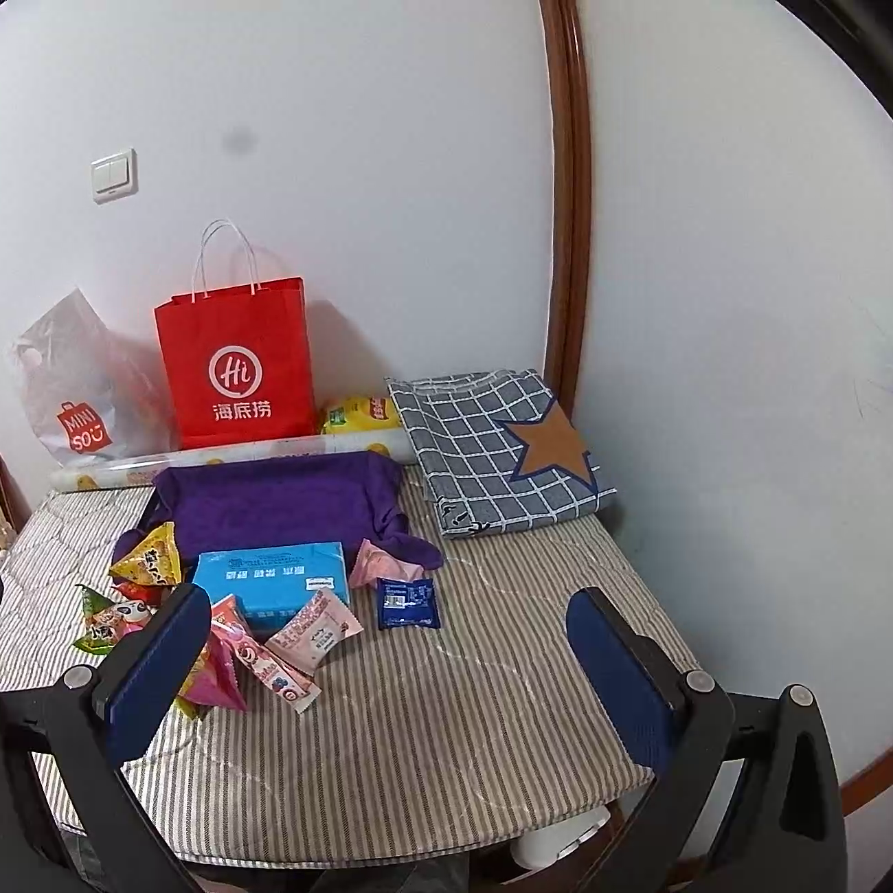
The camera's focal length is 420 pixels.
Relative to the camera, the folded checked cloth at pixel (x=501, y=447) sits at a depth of 61.3 centimetres.
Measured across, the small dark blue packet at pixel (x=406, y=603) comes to 6.1 centimetres.
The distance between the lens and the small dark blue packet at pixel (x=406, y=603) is 40.1 centimetres.
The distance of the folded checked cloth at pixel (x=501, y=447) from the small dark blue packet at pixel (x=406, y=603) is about 30.6 centimetres.
